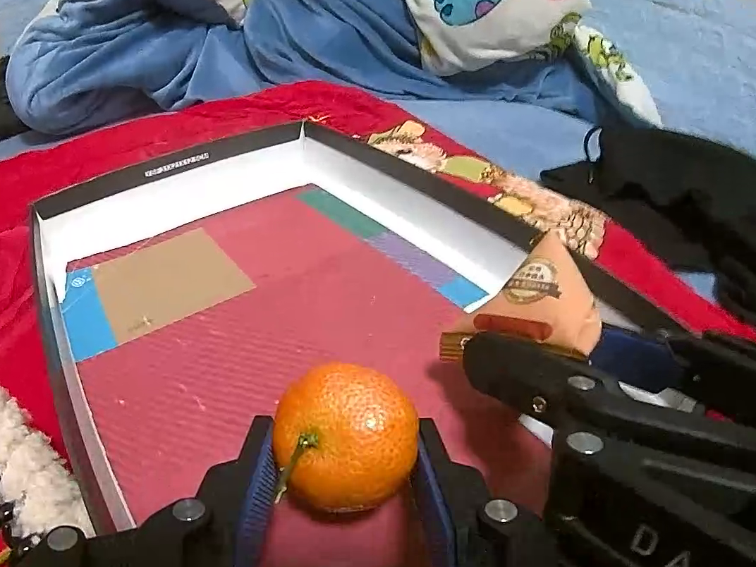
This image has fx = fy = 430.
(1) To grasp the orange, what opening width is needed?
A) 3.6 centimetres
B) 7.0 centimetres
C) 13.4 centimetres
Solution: A
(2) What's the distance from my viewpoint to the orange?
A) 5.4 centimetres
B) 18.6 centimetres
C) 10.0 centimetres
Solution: C
